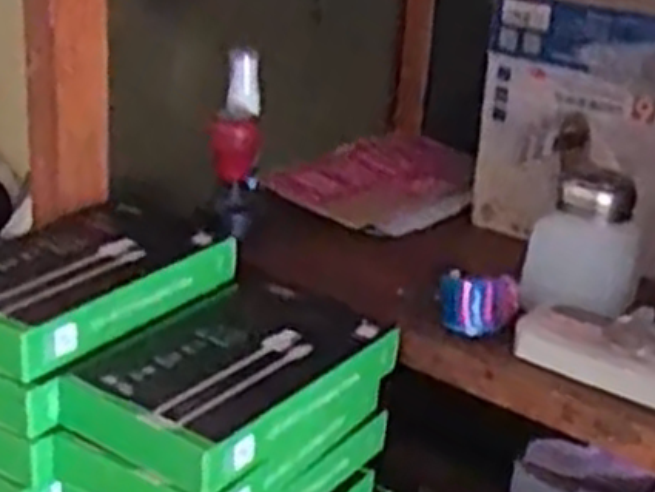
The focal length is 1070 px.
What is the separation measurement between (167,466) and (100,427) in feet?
0.141

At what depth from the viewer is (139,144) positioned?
3.403 feet

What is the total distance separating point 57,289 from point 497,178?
0.989ft

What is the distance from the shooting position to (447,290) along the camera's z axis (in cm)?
56.6

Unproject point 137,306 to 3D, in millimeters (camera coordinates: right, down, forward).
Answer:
(-96, 30, 541)

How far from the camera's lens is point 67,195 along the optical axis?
0.609 m

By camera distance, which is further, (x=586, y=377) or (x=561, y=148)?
(x=561, y=148)

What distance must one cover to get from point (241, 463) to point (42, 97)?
0.243 m

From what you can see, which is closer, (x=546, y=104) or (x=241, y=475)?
(x=241, y=475)

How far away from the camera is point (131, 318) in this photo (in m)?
0.535

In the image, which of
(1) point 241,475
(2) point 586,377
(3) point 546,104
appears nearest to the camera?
(1) point 241,475

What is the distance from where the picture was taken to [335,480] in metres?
0.553

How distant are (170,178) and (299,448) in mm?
561

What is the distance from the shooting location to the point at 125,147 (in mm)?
1018

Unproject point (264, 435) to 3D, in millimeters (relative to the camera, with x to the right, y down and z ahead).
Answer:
(-29, 86, 486)

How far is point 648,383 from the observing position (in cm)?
50.9

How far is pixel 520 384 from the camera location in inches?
21.36

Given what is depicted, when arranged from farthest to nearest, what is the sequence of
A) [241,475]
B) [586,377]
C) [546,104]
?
[546,104]
[586,377]
[241,475]

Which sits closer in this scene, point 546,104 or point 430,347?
point 430,347

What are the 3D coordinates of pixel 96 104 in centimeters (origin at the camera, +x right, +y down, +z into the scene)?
(-13.1, -8.0, 60.6)

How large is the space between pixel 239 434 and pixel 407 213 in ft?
0.912

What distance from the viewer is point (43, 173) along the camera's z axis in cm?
59.9

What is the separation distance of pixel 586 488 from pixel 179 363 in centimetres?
36.5
